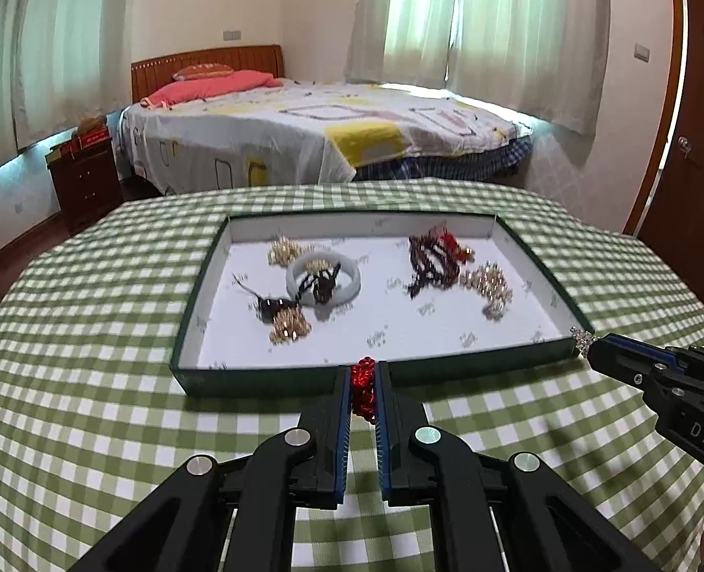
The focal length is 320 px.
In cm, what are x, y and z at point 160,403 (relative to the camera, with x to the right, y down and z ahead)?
(-14.0, 8.4, 19.1)

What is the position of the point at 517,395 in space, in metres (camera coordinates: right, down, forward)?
(0.126, 0.083, 0.210)

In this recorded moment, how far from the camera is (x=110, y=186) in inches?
60.23

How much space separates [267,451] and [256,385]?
5.29 inches

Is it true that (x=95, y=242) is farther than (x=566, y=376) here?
Yes

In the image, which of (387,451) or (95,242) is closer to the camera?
(387,451)

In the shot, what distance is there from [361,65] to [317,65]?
546 mm

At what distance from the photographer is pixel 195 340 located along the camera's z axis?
8.82 inches

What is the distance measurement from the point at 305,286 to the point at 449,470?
0.733 feet

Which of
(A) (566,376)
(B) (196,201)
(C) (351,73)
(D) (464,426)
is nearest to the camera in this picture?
(D) (464,426)

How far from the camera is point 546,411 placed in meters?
0.197

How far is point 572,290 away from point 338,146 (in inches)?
18.34

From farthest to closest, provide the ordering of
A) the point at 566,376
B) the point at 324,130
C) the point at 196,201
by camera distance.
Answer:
the point at 324,130, the point at 196,201, the point at 566,376

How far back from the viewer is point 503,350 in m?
0.200

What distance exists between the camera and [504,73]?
1.272 meters

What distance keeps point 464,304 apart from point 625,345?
170mm

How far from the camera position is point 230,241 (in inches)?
13.50

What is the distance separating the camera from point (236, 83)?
5.600 ft

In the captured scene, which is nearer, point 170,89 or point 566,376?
point 566,376

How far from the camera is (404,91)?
163.4 cm

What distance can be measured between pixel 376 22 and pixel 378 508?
7.584ft

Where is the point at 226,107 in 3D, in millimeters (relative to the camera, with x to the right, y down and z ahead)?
(-453, -641, 952)

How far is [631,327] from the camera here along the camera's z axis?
271mm
